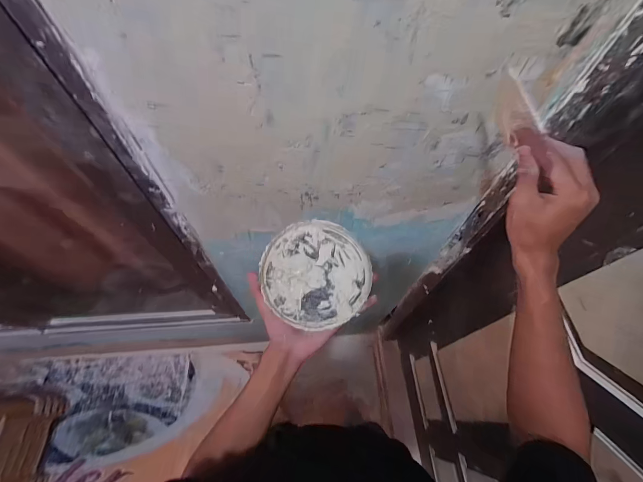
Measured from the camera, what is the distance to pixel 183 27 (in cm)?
29.6

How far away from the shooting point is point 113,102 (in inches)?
14.13

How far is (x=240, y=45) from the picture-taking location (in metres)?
0.31

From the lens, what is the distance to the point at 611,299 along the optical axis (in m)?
0.43

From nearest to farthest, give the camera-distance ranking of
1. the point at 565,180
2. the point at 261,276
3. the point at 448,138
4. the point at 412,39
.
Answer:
the point at 565,180 → the point at 412,39 → the point at 261,276 → the point at 448,138

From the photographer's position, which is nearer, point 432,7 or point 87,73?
point 432,7

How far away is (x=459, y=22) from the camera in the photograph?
307mm

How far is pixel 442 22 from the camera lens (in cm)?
30.7

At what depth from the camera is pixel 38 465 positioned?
44.17 inches

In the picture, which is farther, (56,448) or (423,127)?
(56,448)

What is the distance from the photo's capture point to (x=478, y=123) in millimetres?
422

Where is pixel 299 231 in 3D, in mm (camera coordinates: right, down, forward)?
(-32, -14, 439)

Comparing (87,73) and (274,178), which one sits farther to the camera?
(274,178)

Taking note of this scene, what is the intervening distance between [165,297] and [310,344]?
1.51 meters

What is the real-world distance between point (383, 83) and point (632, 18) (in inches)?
9.85

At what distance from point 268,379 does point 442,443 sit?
93.3 cm

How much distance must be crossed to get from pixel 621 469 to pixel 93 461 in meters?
1.63

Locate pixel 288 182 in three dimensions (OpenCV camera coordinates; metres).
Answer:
(-0.056, -0.098, 0.503)

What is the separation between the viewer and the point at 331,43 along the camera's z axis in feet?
1.04

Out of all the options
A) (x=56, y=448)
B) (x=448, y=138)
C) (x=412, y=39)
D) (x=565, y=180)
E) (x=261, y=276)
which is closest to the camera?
(x=565, y=180)

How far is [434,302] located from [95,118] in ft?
3.20

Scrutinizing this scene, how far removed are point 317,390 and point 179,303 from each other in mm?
904

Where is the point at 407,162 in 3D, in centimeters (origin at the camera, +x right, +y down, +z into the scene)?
(13.8, -12.4, 47.9)
